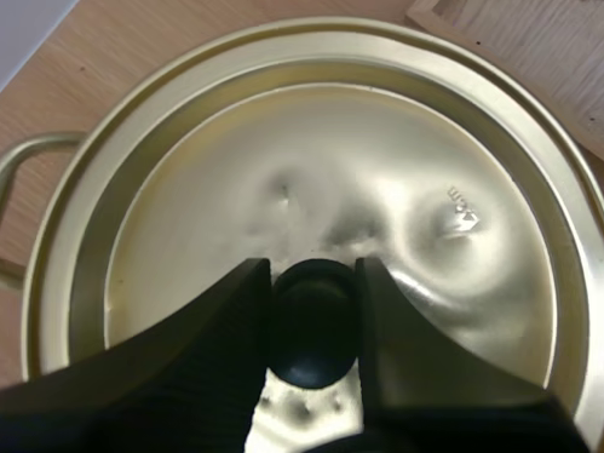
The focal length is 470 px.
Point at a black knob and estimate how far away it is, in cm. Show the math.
Location: (316, 321)
Edges: (313, 259), (313, 389)
Size in the image = 389 - 259 = 130 px
True size ~ 3.2 cm
Depth = focal length * true size / size in the image = 470 * 3.2 / 130 = 11.6 cm
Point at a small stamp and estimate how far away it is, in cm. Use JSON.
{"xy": [464, 221], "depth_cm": 13.8}
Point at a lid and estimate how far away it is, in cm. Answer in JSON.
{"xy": [368, 176], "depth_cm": 14.1}
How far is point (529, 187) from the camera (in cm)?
13.6
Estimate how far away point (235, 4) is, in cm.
23.5
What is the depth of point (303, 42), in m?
0.137
